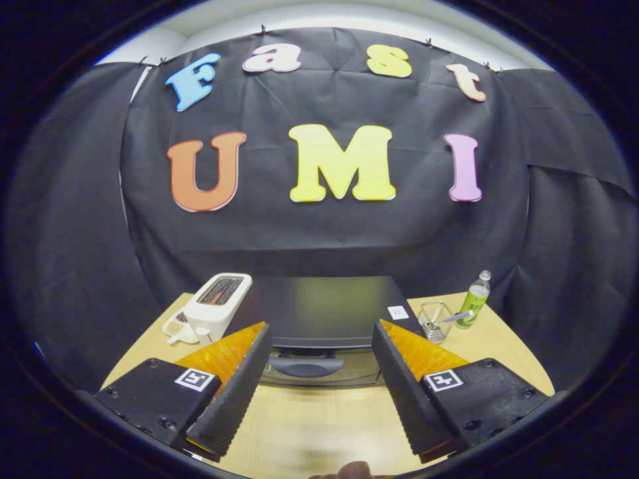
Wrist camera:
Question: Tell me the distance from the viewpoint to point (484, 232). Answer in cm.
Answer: I'd estimate 69.5 cm.

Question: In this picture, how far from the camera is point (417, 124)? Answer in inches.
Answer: It's 24.6 in away.

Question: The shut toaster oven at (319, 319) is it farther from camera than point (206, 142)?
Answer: no

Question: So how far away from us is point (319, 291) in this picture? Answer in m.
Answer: That's 0.398 m.

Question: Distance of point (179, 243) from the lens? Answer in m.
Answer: 0.713 m from the camera.

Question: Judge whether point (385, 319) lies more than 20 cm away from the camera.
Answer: yes

